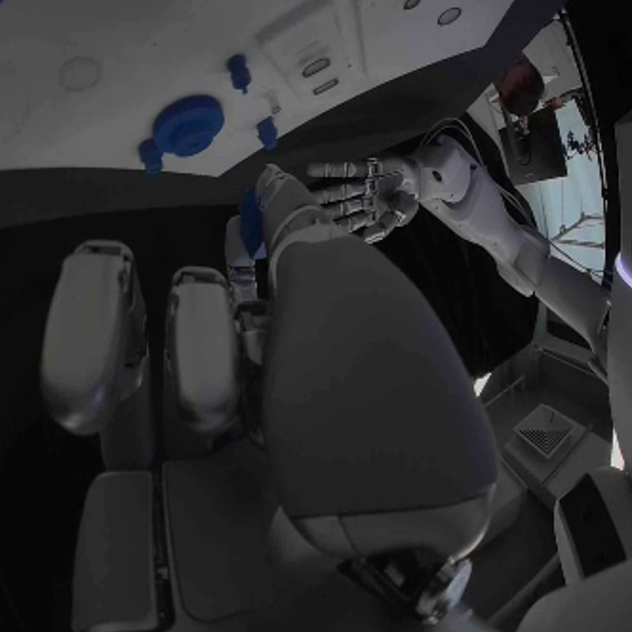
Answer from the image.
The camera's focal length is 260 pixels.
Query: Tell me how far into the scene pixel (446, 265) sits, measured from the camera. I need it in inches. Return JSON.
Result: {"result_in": 47.1}
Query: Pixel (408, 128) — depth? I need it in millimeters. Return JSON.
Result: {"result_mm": 501}
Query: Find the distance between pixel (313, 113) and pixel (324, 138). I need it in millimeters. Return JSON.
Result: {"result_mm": 116}
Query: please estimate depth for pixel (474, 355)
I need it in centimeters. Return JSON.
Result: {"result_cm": 131.5}
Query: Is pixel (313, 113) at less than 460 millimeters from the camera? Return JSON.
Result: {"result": true}
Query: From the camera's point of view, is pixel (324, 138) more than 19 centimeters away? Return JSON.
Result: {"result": true}
